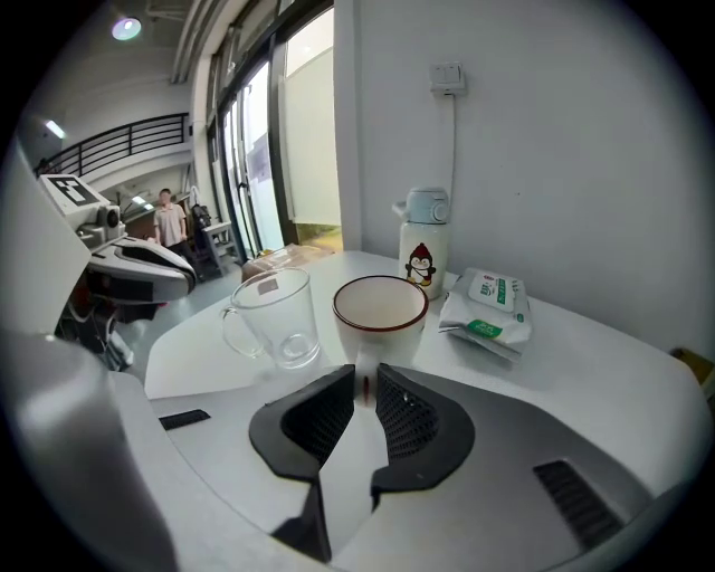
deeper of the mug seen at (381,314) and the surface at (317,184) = the surface at (317,184)
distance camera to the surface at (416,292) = 5.5 inches
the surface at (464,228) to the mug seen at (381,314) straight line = 14.9 inches
